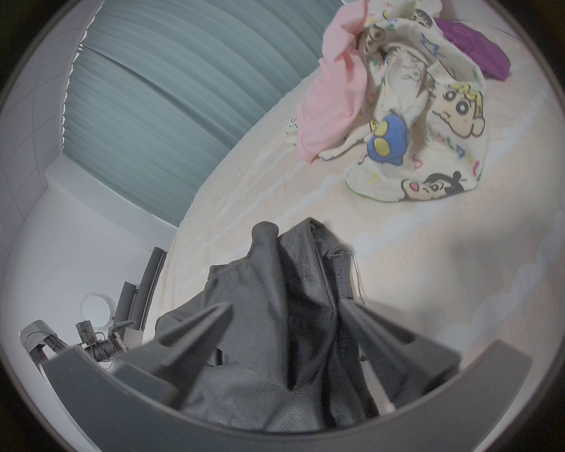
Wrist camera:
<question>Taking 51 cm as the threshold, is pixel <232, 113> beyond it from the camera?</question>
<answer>yes</answer>
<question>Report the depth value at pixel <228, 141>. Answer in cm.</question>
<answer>roughly 133.2 cm</answer>
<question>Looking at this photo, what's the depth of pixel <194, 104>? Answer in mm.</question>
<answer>roughly 1008 mm</answer>
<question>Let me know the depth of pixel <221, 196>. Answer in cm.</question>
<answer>roughly 46.8 cm</answer>
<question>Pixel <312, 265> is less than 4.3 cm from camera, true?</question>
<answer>no</answer>
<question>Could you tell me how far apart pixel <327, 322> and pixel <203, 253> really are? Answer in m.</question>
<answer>roughly 0.326 m</answer>
